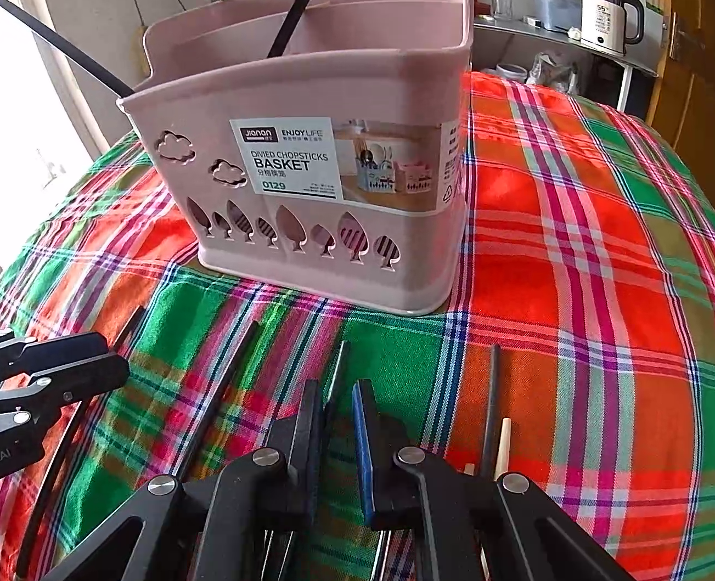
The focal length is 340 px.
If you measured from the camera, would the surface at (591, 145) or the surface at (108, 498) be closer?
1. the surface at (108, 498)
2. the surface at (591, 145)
1
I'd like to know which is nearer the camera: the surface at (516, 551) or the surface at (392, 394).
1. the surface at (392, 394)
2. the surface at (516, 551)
2
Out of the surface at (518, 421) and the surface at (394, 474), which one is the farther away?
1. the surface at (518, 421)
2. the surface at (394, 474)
1
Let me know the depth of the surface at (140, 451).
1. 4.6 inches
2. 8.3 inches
1
